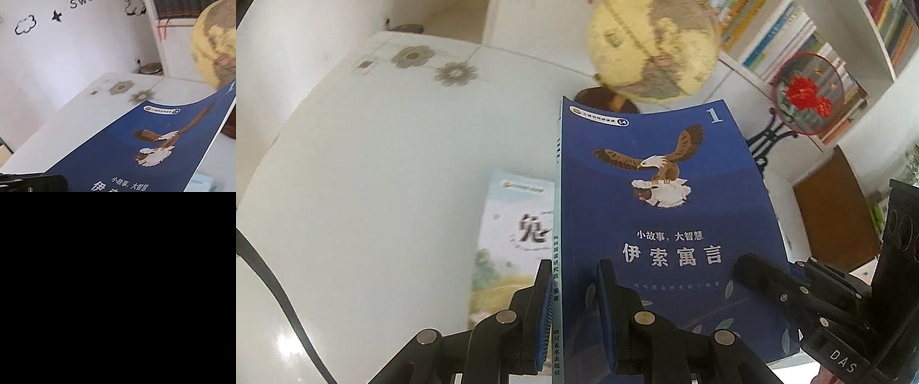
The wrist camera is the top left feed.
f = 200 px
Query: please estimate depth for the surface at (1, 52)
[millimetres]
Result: Roughly 1241 millimetres.
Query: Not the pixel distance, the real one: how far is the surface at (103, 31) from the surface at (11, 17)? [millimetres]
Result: Approximately 828 millimetres.
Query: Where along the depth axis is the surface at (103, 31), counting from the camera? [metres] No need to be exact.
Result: Maybe 1.80 metres.
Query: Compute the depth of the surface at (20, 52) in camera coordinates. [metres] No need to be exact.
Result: I'd say 1.34 metres.
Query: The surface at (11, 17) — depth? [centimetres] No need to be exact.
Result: Somewhere near 124 centimetres.
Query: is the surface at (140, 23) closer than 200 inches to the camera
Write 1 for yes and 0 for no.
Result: 1
